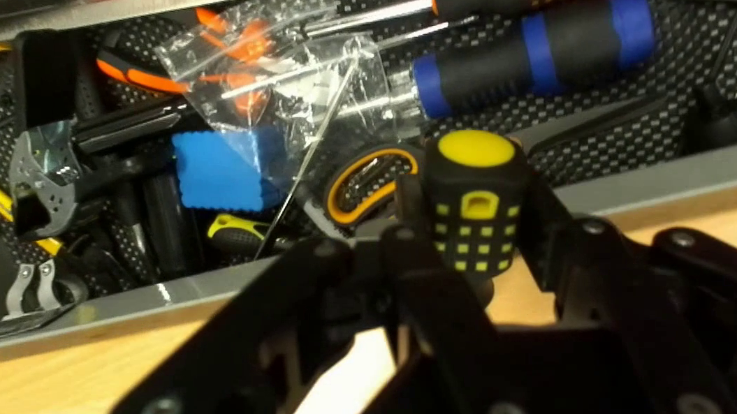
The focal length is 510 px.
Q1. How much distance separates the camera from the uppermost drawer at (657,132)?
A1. 10.2 inches

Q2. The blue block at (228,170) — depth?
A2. 11.9 inches

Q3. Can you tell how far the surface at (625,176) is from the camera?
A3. 8.2 inches

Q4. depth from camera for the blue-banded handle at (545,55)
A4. 9.4 inches

